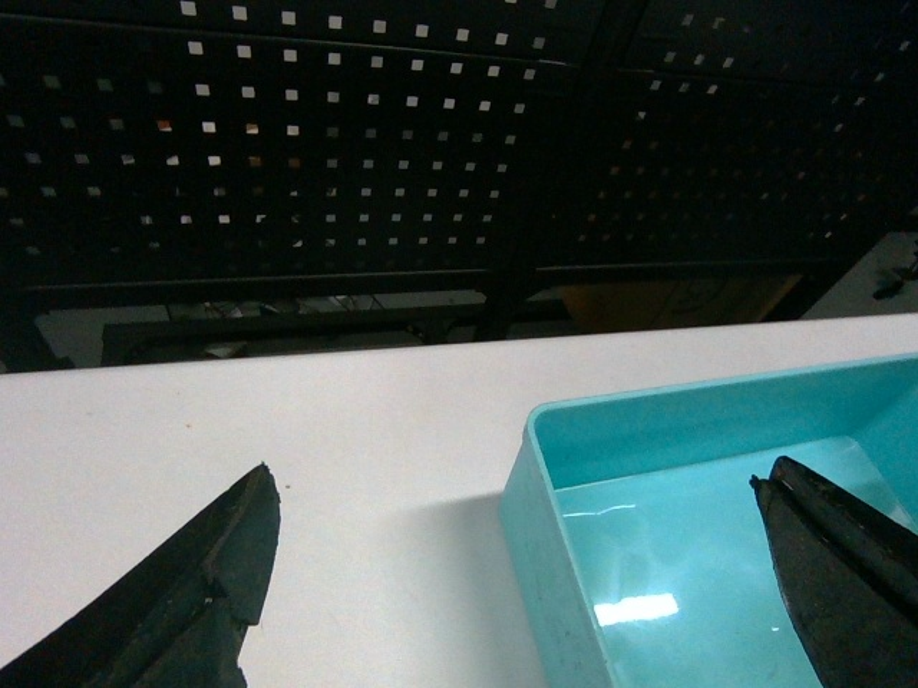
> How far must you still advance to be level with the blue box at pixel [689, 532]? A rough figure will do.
Approximately 0.18 metres.
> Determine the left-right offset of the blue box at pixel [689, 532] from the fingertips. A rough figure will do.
0.13 metres right.
